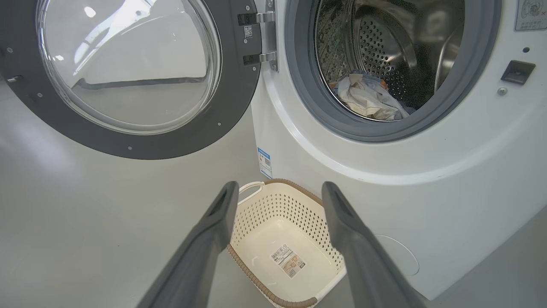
- the clothes at pixel column 367, row 98 z-depth: 0.48 meters
- depth to the perforated steel drum at pixel column 384, row 42: 0.57 meters
- point column 104, row 230 depth estimate: 0.60 meters
- depth of the grey-blue rubber gasket at pixel column 307, row 86: 0.44 meters
- point column 175, row 111 depth from viewpoint: 0.43 meters
- camera depth of point column 463, row 157: 0.26 meters
- camera-to-point column 49, row 297 distance: 0.46 meters
- distance camera to point column 144, row 252: 0.54 meters
